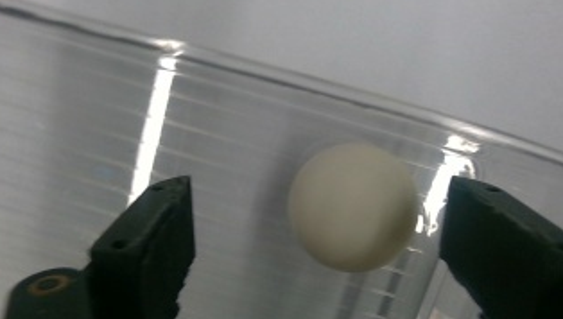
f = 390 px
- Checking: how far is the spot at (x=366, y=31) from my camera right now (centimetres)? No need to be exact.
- ~14 cm
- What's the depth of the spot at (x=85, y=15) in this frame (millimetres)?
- ~152 mm
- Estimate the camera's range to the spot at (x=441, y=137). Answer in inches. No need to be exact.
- ~6 in
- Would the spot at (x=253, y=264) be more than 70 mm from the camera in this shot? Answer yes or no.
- Yes
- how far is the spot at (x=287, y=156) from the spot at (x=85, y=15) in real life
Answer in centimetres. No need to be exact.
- ~9 cm
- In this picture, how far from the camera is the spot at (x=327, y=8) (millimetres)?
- ~145 mm
